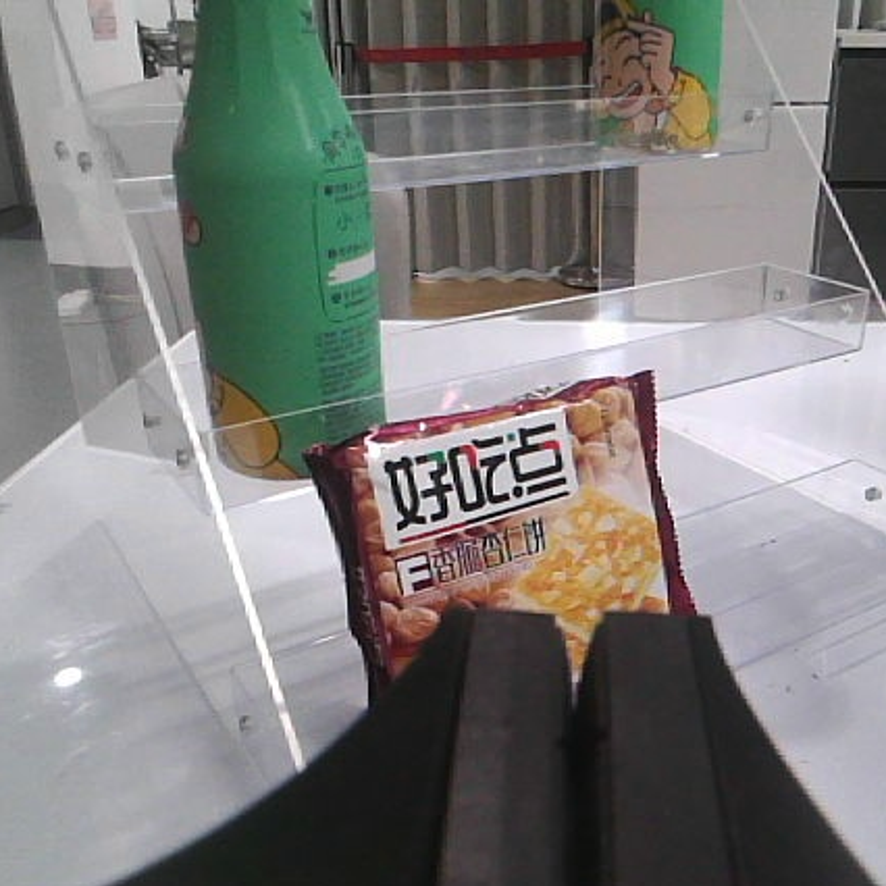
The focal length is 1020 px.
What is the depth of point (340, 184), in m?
0.347
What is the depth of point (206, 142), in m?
0.335
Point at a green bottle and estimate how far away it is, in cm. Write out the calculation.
Position in the image: (271, 157)
Edge pixels: (186, 246), (370, 225)
Size in pixels = sqrt((370 - 186)**2 + (246 - 225)**2) = 185 px
Physical size ~ 6.2 cm
Distance = focal length * physical size / size in pixels = 1020 * 6.2 / 185 = 34.2 cm
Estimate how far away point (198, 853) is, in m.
0.069
